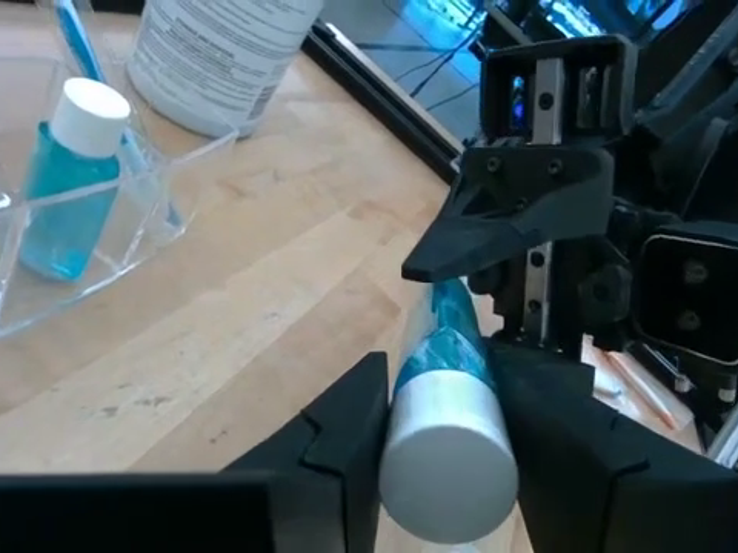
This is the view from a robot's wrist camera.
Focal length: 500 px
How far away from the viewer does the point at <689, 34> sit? 46.0 cm
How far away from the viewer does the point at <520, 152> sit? 17.8 cm
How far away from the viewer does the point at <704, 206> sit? 22.1 cm
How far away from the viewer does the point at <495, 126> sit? 20.4 cm
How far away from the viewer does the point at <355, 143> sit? 54.0 cm
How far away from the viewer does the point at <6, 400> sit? 19.4 cm
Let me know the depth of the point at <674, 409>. 56.7 cm
